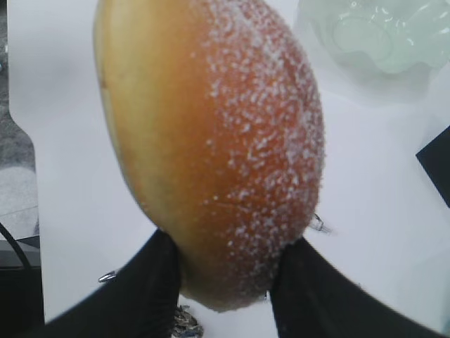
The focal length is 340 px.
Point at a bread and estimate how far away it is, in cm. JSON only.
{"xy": [211, 101], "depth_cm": 7.7}
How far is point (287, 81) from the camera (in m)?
0.08
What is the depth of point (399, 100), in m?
0.47
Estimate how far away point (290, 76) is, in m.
0.09
